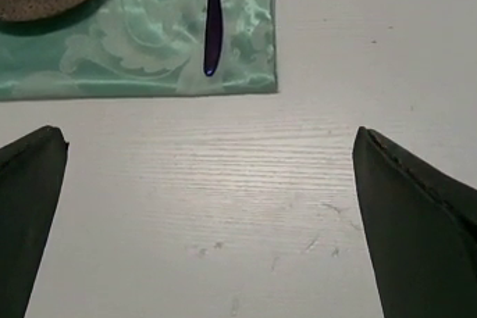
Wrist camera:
Operator: Looking down the gripper's axis, how far ahead of the tips is the cloth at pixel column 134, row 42? Tell me briefly.
Robot: About 30.2 cm, forward only.
Operator: Work out how far left or right the cloth is from the claw. Tell me briefly.
Robot: Just about 9.6 cm to the left.
